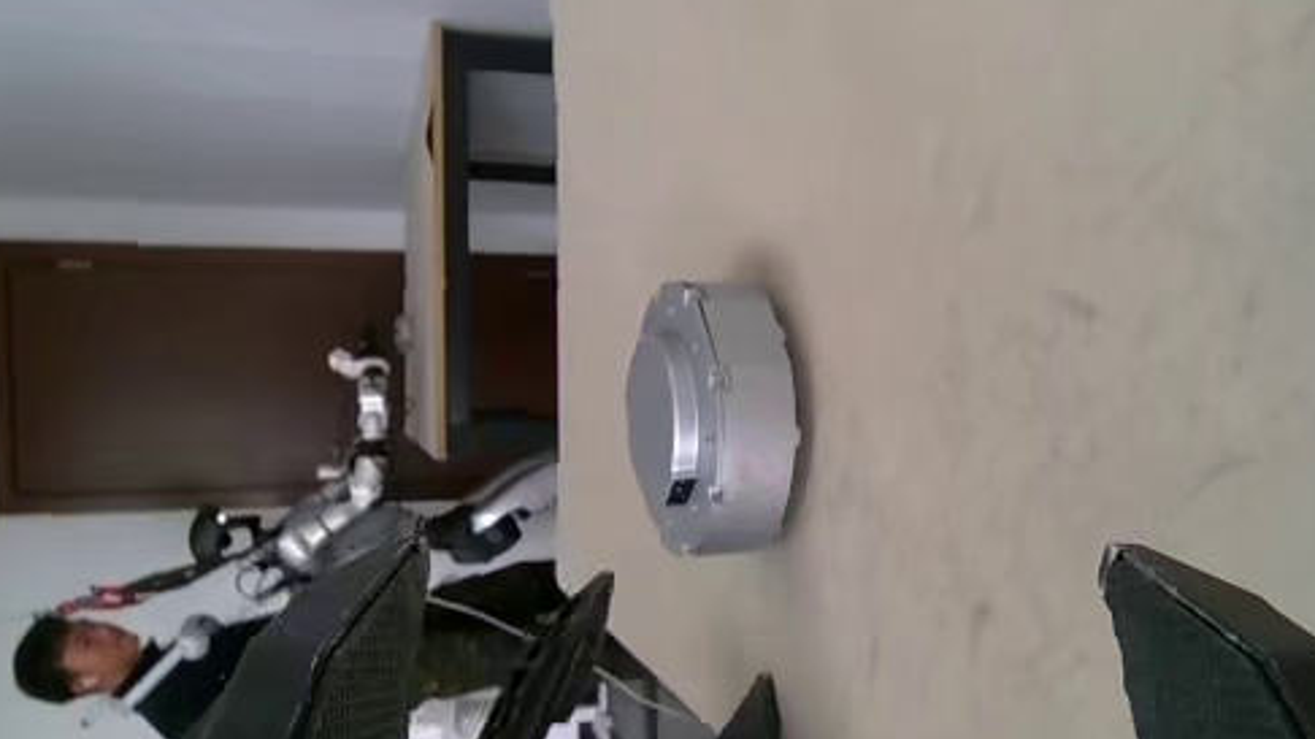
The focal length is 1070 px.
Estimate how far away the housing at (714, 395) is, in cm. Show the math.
Real size: about 8.7 cm
Edge pixels: (714, 282), (714, 553)
Size in pixels = 553 - 282 = 271 px
Distance = focal length * real size / size in pixels = 1070 * 8.7 / 271 = 34.4 cm
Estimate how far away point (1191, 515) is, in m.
0.176
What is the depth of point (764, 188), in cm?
34.7
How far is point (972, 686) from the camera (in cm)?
24.3
